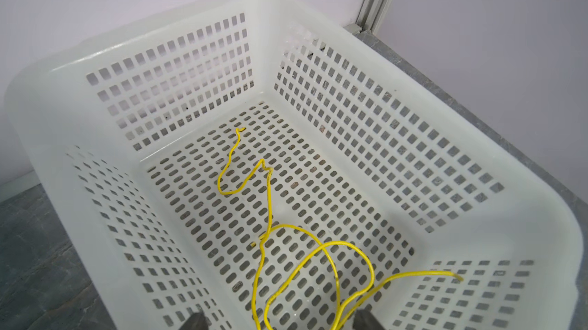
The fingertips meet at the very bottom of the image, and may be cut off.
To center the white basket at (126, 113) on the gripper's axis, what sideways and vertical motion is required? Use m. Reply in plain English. Move the gripper 0.139 meters left and 0.053 meters up.
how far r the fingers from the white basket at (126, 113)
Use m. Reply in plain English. I'd put it at 0.224 meters.
